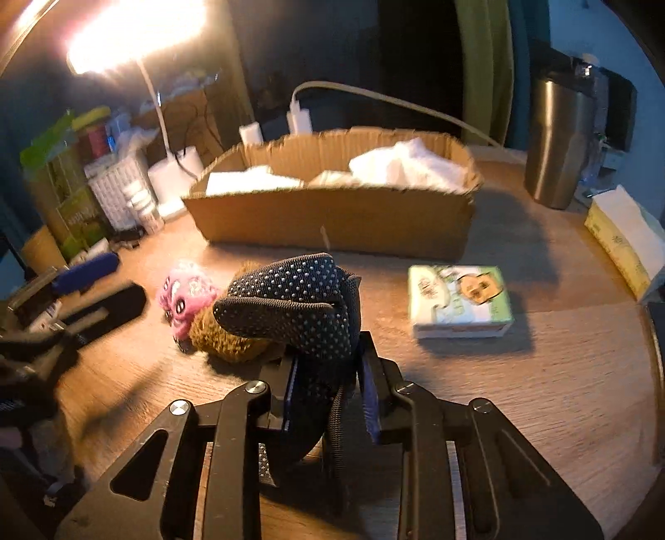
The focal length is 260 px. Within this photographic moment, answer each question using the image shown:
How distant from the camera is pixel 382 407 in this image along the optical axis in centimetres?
7.0

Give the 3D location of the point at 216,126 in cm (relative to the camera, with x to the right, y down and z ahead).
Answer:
(-20.1, -25.8, 37.1)

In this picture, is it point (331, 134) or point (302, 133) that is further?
point (302, 133)

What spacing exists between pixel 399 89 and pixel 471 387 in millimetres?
844

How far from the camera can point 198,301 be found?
16.8 cm

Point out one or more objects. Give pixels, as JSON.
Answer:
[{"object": "round wooden table", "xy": [540, 395]}]

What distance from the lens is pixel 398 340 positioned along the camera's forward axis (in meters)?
0.153

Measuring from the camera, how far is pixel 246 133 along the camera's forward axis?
306 millimetres

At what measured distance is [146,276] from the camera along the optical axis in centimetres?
24.5

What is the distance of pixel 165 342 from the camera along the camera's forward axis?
0.586 feet

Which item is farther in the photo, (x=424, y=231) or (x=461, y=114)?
(x=461, y=114)

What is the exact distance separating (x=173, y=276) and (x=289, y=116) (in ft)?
1.034

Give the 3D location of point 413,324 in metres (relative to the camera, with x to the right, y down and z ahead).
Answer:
(0.048, 0.030, 0.137)

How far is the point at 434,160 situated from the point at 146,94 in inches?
21.51

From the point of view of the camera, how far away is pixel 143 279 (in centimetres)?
24.2

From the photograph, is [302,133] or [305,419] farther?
[302,133]

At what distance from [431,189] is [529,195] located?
21.8 centimetres

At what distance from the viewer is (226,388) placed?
14.6cm
